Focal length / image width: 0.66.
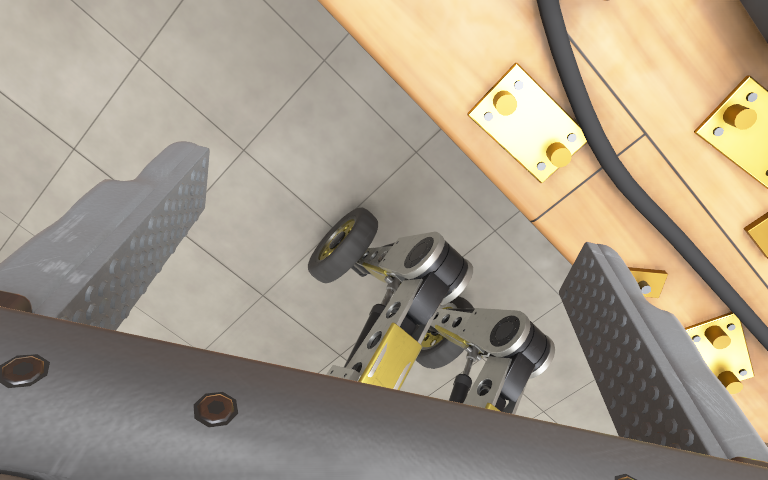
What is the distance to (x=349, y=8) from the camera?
0.43m

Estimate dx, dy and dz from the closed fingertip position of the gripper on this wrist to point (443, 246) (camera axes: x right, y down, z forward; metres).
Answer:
(0.099, 0.016, 0.732)

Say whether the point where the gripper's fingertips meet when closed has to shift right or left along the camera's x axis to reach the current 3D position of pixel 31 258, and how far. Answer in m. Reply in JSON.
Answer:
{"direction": "left", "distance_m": 0.063}

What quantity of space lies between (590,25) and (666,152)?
140 millimetres

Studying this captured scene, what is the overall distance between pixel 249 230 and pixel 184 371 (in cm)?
135.1

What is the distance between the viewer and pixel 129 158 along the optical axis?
1288mm

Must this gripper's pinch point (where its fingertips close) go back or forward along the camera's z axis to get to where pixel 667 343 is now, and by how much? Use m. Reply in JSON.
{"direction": "back", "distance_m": 0.038}

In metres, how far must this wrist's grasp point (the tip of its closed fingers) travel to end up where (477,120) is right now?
0.34

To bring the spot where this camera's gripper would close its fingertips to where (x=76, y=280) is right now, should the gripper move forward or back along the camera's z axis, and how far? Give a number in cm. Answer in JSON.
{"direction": "back", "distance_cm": 6.6}

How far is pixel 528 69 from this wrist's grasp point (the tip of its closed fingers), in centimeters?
34.7

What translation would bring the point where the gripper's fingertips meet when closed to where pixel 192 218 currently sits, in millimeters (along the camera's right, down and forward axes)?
(-55, -1, -14)

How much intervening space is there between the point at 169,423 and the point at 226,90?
4.116ft

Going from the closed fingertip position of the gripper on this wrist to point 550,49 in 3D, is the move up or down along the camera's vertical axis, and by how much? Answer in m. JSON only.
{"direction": "up", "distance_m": 0.154}

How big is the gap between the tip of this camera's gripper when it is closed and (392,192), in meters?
1.16

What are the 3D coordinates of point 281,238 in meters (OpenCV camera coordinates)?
(-0.274, -0.004, 1.377)

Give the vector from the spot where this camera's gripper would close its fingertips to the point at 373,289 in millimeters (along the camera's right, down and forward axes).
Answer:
(-33, 143, 1289)

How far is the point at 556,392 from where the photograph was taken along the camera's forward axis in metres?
1.59

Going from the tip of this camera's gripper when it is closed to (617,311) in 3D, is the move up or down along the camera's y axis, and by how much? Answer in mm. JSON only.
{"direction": "down", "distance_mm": 22}

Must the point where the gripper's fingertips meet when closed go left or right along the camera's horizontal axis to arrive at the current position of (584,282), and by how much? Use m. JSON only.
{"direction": "right", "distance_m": 0.054}

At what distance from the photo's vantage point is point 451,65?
0.45 m
